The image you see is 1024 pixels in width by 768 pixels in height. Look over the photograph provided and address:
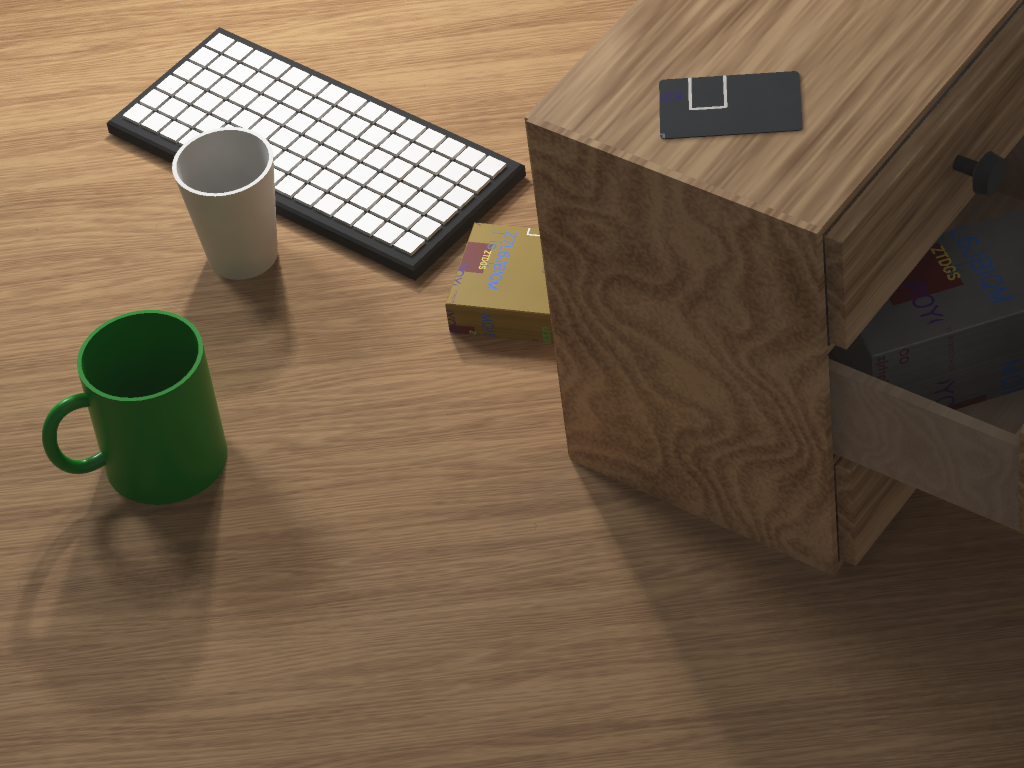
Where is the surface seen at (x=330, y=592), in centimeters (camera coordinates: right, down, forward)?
(-11.9, 13.7, 223.6)

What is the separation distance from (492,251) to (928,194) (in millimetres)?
426

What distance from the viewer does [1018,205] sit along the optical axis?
226.7 cm

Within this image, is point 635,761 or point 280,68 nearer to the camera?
point 635,761

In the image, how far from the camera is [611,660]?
217.2 centimetres

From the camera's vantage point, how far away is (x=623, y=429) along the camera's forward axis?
87.99 inches

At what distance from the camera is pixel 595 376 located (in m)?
2.214

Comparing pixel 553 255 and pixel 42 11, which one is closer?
pixel 553 255

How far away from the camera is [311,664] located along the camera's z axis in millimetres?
2195

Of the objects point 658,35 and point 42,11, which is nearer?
point 658,35

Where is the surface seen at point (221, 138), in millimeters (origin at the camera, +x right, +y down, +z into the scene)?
(-208, -175, 2430)

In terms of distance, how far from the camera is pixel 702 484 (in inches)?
87.51

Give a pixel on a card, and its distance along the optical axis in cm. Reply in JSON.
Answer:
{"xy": [730, 105], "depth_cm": 206.8}

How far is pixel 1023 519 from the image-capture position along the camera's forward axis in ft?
6.758

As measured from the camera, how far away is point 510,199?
248.2cm

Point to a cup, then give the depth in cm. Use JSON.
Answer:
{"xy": [230, 199], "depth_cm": 238.2}

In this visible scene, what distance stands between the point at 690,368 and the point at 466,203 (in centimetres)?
36.9

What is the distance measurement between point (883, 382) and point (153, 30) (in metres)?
0.825

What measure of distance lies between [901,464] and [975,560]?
13.3 centimetres
